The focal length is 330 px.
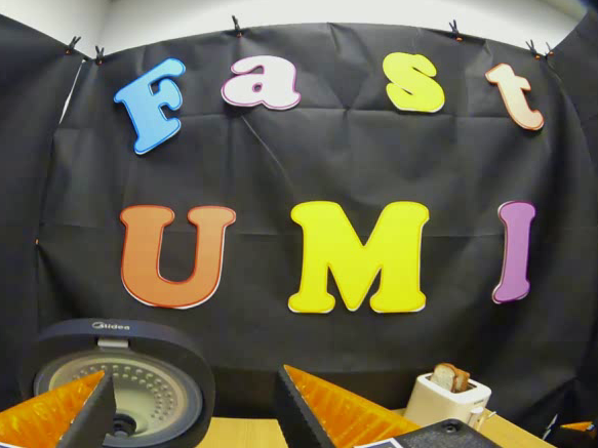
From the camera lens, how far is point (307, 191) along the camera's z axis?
2.552 ft

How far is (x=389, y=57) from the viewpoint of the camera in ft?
2.696

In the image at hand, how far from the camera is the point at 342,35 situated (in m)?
0.859

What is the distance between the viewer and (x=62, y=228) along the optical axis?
71.9cm

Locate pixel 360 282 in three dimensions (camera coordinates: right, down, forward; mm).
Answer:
(147, 148, 736)

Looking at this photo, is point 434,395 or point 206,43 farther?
point 206,43

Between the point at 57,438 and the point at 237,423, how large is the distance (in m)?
0.769

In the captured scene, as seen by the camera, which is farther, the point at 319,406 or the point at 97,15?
the point at 97,15

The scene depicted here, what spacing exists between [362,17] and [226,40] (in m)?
0.501

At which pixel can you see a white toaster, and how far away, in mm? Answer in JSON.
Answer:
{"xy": [447, 396], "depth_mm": 549}

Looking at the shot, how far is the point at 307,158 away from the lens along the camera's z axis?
79.3 cm

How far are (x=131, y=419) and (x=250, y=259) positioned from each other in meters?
0.519

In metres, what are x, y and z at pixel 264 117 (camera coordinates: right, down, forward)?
(-0.079, -0.321, 0.823)

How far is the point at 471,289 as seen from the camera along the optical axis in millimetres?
714

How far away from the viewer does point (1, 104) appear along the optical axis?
58.7 cm

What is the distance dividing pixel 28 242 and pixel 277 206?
70.4cm

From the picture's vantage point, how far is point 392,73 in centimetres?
81.2

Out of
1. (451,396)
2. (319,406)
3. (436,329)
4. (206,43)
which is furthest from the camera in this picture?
(206,43)
